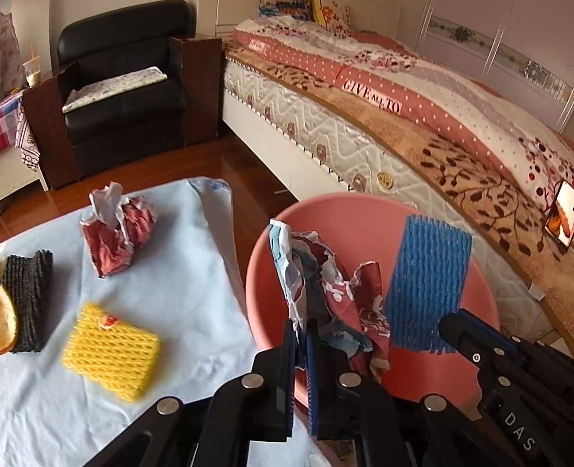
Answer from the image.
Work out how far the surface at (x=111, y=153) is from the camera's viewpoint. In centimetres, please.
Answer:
approx. 101.6 cm
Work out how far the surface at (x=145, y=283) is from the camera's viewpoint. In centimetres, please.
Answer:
approx. 21.0 cm
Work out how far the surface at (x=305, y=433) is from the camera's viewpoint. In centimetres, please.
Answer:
approx. 13.7 cm
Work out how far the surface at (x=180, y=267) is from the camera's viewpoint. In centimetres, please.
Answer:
approx. 22.5 cm
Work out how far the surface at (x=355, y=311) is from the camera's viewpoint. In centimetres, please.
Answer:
approx. 11.3 cm
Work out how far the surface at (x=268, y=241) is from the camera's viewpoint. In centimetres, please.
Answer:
approx. 21.5 cm
